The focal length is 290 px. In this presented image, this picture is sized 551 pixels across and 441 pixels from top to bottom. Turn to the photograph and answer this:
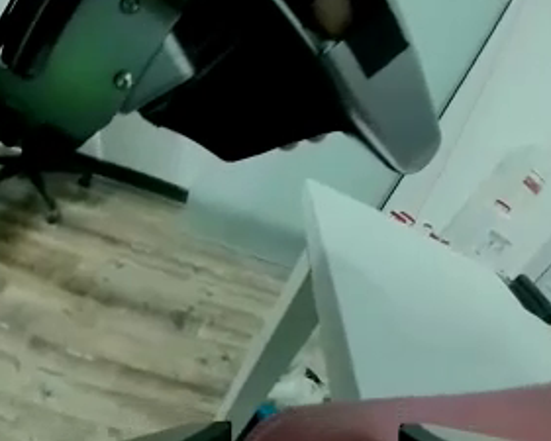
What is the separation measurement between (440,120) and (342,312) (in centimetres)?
145.8

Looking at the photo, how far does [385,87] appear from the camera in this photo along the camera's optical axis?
12.1 cm

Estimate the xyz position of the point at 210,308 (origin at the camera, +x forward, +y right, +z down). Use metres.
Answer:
(1.279, -0.295, 0.385)

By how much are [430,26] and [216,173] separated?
4.003 feet

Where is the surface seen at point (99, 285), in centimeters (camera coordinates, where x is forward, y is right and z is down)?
(117.1, -75.6, 24.8)

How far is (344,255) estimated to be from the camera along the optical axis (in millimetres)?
255

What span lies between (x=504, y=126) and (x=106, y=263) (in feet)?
7.503

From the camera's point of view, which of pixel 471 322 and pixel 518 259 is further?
pixel 518 259

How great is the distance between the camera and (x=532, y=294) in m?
0.389

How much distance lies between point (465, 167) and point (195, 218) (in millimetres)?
1647

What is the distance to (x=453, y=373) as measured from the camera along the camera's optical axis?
0.173m

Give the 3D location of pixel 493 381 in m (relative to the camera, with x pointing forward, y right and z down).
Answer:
(0.180, 0.178, 0.127)

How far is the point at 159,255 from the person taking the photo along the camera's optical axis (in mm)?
1450

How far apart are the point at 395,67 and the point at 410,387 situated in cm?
17.2

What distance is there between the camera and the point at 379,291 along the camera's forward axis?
0.230 meters

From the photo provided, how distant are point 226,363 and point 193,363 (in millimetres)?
129

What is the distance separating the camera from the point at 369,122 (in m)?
0.126

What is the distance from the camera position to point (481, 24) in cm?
109.1

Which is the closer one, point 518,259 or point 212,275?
point 212,275

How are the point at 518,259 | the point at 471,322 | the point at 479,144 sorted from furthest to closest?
1. the point at 518,259
2. the point at 479,144
3. the point at 471,322

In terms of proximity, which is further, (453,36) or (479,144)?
(479,144)

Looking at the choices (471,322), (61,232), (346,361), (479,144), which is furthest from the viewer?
(479,144)

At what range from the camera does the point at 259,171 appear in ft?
5.001
